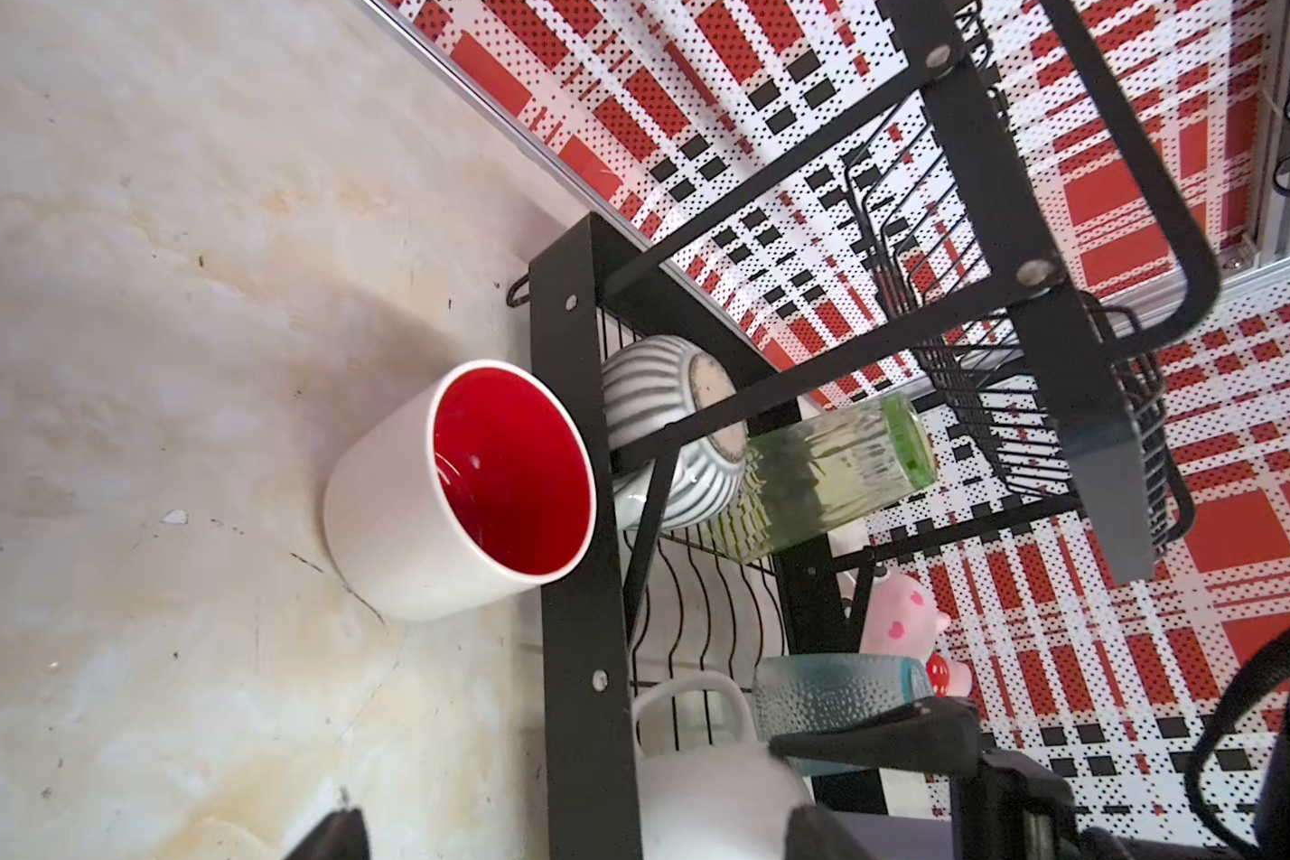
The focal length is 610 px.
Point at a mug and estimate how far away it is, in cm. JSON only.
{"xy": [500, 489], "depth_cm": 28.8}
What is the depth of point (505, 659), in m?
0.302
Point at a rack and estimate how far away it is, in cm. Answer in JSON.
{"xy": [1036, 360], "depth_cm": 18.7}
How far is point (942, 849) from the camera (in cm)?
32.9
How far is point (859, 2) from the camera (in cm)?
43.9
